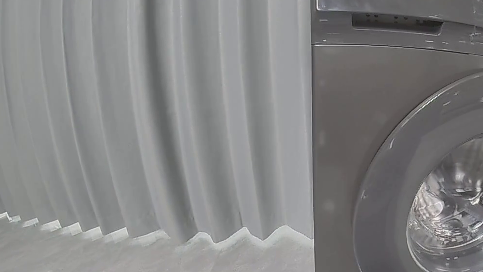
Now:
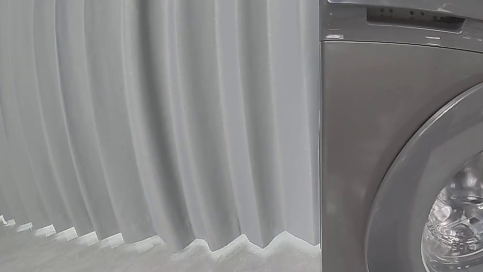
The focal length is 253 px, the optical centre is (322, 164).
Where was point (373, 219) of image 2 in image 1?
[360, 206]
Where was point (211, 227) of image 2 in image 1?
[213, 220]
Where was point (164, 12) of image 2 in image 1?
[169, 14]
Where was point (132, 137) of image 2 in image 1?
[137, 134]
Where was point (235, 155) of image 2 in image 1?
[236, 152]
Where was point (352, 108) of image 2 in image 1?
[340, 104]
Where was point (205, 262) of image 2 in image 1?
[206, 256]
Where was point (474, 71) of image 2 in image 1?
[453, 70]
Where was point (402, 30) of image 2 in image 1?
[385, 34]
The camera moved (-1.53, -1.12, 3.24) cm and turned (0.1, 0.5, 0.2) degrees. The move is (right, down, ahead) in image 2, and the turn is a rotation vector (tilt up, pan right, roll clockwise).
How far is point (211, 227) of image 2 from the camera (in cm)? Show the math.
Match in image 1: (213, 220)
Lens distortion: too large to triangulate
Estimated depth ≈ 93.2 cm
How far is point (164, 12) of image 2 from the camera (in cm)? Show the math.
Match in image 1: (169, 14)
Lens distortion: too large to triangulate
Estimated depth ≈ 66.6 cm
